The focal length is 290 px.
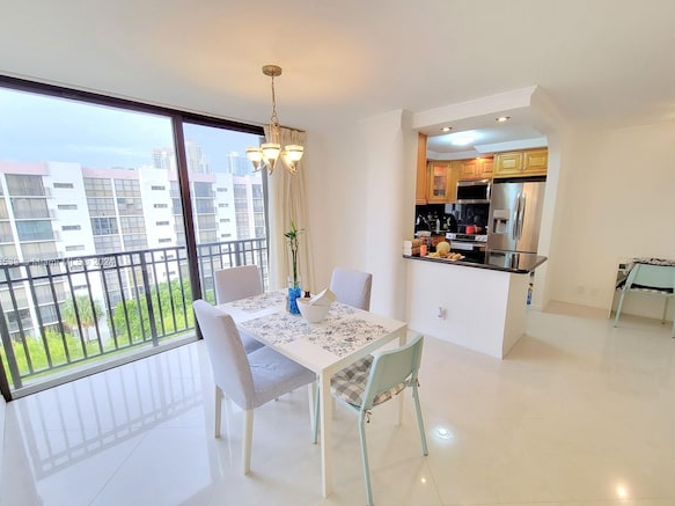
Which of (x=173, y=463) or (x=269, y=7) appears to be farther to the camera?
(x=173, y=463)

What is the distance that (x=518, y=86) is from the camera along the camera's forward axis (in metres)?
2.26

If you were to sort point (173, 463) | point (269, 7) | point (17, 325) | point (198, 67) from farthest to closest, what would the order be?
point (17, 325), point (198, 67), point (173, 463), point (269, 7)

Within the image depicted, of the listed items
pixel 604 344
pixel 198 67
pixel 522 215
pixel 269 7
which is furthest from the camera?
pixel 522 215

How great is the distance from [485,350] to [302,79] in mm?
2841

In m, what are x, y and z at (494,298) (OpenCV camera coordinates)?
(1.46, 0.42, 2.71)

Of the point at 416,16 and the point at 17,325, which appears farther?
the point at 17,325

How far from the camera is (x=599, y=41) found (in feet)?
5.43

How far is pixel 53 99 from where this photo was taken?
2283 millimetres

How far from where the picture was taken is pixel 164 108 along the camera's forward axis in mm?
2729

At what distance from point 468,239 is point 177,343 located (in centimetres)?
438

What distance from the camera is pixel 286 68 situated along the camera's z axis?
1.96 meters

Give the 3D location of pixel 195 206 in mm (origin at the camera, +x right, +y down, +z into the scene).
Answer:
(-1460, -469, 3011)

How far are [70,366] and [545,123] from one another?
4927 mm

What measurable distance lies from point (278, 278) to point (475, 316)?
218cm

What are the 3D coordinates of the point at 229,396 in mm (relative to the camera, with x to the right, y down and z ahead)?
(-607, 811, 1618)

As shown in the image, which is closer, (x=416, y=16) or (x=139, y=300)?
(x=416, y=16)

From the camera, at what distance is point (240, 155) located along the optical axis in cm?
333

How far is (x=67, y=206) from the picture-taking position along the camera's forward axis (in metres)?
2.40

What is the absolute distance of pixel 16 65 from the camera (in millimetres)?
1895

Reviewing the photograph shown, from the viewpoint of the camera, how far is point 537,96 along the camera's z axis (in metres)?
2.36

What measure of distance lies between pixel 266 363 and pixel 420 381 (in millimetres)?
1311

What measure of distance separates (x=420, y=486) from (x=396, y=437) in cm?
34
